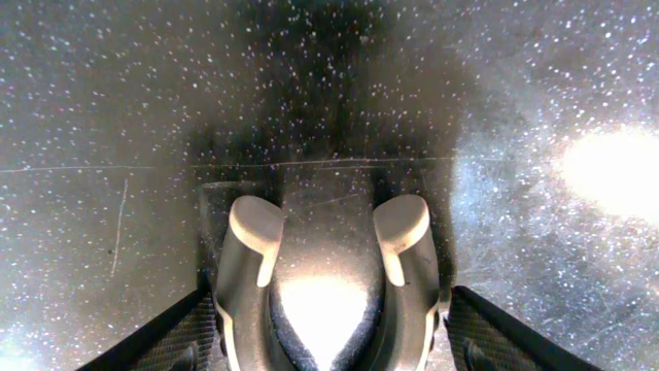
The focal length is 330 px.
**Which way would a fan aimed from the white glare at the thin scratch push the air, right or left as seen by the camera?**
left

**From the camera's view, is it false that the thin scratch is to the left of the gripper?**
no

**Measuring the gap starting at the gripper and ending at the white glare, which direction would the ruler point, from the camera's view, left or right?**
right

